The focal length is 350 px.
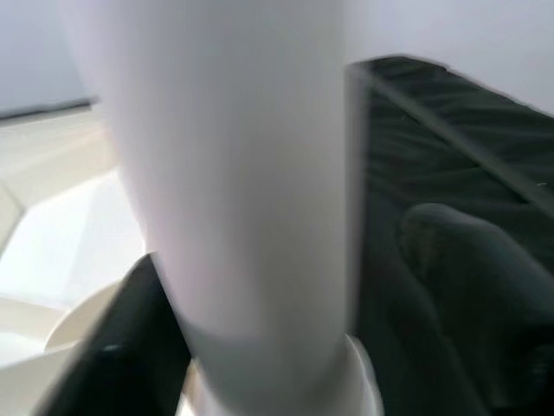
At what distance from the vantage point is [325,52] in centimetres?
4.6

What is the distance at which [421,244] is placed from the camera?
3.33 inches

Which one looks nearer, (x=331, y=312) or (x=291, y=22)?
(x=291, y=22)

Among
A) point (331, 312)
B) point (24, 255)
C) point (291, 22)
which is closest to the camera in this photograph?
point (291, 22)

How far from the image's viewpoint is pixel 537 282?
5.9cm

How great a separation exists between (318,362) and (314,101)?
4.7 centimetres

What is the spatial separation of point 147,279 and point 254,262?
0.023 m

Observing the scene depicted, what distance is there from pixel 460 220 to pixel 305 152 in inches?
1.82

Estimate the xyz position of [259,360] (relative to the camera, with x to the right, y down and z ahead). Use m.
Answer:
(-0.003, 0.028, 0.061)

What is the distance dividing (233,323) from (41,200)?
0.285 meters

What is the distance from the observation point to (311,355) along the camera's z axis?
0.063 metres

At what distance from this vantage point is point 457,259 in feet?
0.231

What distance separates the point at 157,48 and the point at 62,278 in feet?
0.682

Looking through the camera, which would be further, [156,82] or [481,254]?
[481,254]

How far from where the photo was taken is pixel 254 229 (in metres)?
0.054

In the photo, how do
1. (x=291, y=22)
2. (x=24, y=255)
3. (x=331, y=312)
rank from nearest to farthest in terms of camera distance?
(x=291, y=22), (x=331, y=312), (x=24, y=255)

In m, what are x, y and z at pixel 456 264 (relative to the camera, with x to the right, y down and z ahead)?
(0.037, 0.012, 0.070)

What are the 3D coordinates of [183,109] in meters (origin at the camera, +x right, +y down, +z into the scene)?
(-0.012, -0.013, 0.047)

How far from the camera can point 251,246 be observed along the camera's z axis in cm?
5.5

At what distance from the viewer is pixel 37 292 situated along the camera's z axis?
7.70 inches

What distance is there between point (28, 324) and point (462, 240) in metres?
0.205

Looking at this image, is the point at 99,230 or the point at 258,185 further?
the point at 99,230

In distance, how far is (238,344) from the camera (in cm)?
6.0
